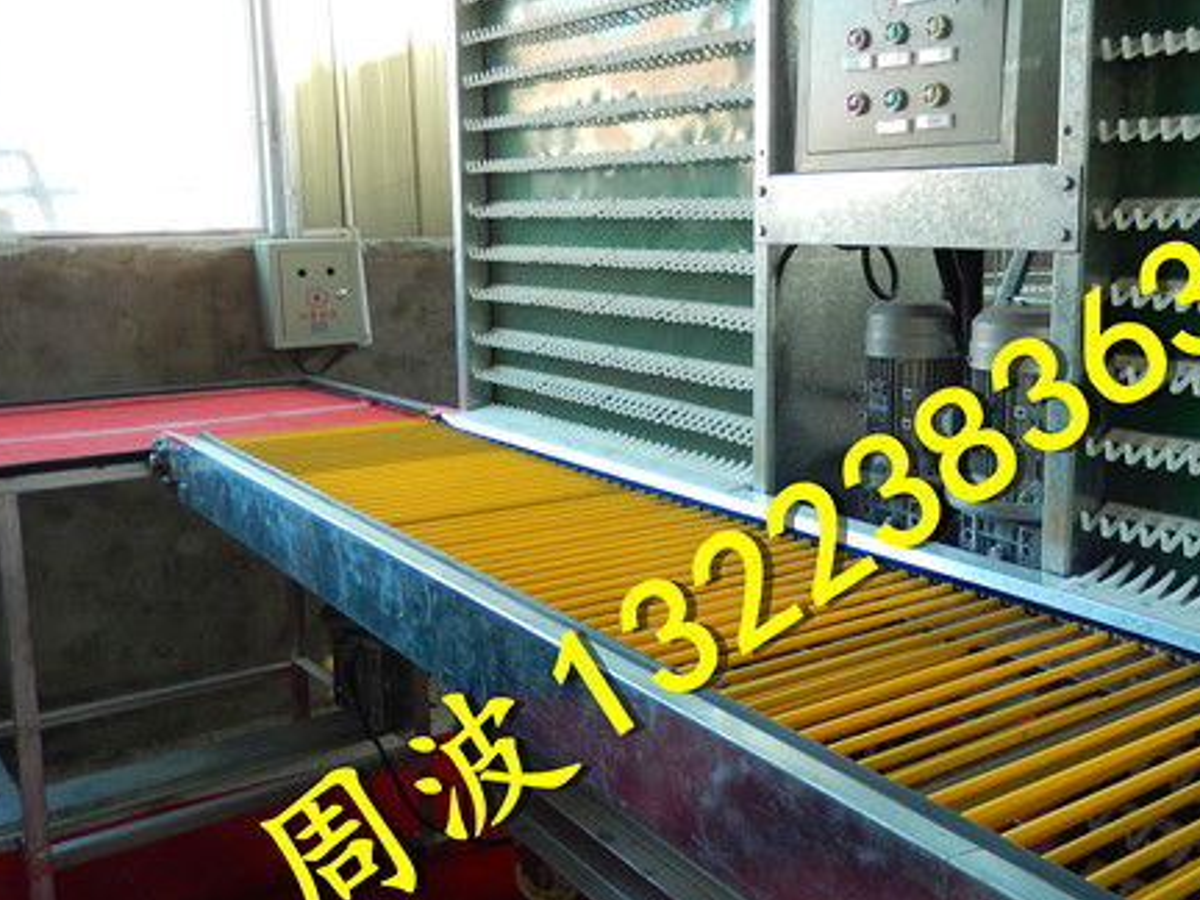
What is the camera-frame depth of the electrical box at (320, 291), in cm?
297.0
